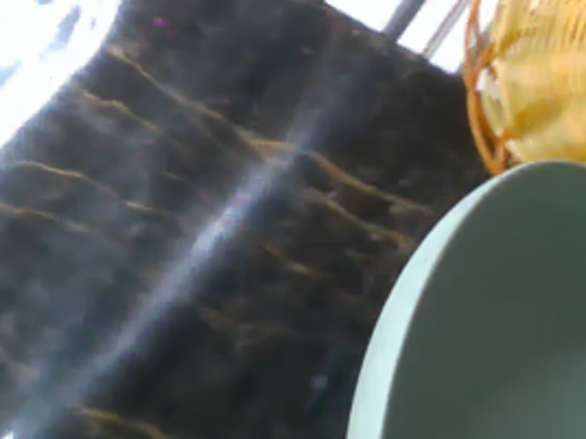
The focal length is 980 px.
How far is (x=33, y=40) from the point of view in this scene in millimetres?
479

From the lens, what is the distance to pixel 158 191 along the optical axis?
464mm

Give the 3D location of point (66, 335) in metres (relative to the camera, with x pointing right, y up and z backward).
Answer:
(-0.104, -0.054, -0.468)

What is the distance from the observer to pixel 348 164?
1.473 feet

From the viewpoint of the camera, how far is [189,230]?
1.510ft

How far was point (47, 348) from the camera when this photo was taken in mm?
469

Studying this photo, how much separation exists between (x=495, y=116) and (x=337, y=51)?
0.083 meters

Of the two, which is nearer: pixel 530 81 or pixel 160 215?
pixel 530 81

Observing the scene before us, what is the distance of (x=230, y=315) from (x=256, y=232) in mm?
40

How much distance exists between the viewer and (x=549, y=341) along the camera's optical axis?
23.9 cm

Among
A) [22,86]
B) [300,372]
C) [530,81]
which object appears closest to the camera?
[530,81]

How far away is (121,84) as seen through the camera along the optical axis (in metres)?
0.470

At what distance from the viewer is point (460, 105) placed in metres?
0.441

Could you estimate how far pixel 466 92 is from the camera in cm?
44.1

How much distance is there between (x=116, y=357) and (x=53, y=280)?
0.047 m

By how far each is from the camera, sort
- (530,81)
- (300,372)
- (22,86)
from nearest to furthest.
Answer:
(530,81), (300,372), (22,86)

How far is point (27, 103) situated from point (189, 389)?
0.509 feet

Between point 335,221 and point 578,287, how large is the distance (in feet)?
0.701

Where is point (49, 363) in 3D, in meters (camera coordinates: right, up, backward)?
(-0.112, -0.067, -0.469)

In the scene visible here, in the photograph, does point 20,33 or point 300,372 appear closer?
point 300,372

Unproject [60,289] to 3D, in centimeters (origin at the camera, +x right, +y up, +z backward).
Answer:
(-10.8, -3.2, -47.0)

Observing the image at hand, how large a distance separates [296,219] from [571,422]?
0.228m
